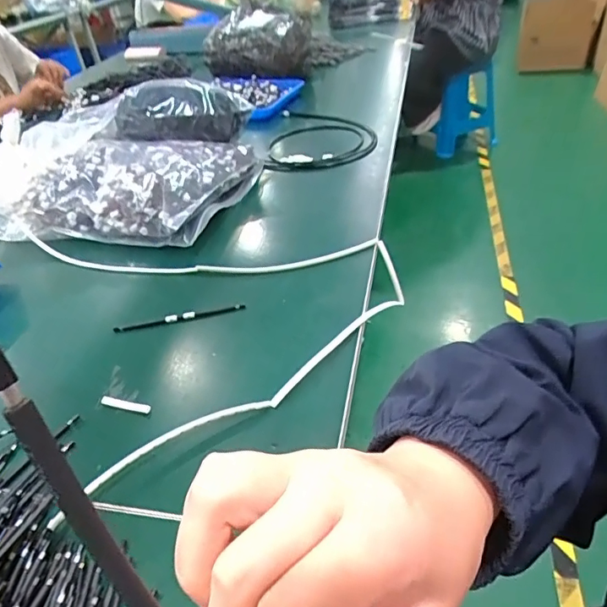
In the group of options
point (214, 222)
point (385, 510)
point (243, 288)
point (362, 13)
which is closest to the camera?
point (385, 510)

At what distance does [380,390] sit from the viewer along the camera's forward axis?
139.4cm

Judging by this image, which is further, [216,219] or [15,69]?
[15,69]

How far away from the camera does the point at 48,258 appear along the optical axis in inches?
30.07

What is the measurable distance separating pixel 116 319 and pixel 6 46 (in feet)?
4.233

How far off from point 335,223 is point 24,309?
0.527 metres

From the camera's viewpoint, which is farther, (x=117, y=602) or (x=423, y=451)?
(x=117, y=602)

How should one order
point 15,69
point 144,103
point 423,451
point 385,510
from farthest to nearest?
1. point 15,69
2. point 144,103
3. point 423,451
4. point 385,510

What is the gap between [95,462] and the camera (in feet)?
1.500

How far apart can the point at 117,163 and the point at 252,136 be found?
0.435 metres

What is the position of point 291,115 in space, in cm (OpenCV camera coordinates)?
(-2.9, -44.6, 117.2)

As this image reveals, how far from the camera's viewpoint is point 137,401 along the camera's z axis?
1.658ft

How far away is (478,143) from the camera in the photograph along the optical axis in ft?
8.871

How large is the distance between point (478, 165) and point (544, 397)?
2592 mm

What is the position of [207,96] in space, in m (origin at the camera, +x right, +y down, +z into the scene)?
(-0.176, -0.379, 0.907)

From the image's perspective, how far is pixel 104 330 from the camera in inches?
23.58

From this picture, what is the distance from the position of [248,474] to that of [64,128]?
3.035ft

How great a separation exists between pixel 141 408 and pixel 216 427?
0.093 m

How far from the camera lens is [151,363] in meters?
0.552

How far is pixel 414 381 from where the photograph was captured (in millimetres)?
305

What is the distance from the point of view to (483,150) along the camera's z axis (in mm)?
2634

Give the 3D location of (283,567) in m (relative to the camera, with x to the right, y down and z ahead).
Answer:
(-0.006, 0.077, 0.144)
